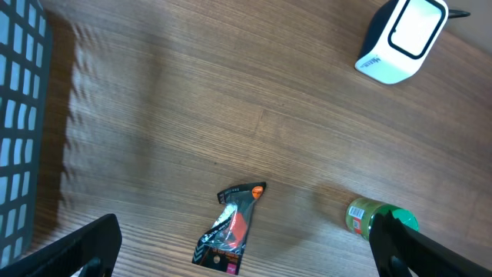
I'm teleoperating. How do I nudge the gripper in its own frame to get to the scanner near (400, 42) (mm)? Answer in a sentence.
In the end effector's own frame, reaching the scanner near (400, 42) takes a move of 238 mm right, 38 mm up and 340 mm forward.
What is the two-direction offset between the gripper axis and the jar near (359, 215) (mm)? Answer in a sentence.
Aligning the claw with the jar near (359, 215) in the end effector's frame takes 177 mm right and 207 mm down.
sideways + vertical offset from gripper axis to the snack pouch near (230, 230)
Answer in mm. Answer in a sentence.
Aligning the claw with the snack pouch near (230, 230) in the tool frame takes 23 mm left and 199 mm down.
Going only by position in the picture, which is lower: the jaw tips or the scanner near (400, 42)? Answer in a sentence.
The jaw tips are lower in the picture.
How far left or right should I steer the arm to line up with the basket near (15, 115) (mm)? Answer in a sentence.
The left-right offset of the basket near (15, 115) with respect to the end effector is 227 mm left.
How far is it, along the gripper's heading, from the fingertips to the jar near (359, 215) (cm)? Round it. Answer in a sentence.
Along the gripper's pointing direction, the jar near (359, 215) lies ahead of the fingertips by 23 cm.
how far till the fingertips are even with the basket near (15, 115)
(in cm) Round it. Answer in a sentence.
Along the gripper's pointing direction, the basket near (15, 115) lies ahead of the fingertips by 16 cm.
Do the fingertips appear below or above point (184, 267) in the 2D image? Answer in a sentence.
In the 2D image, the fingertips are above point (184, 267).
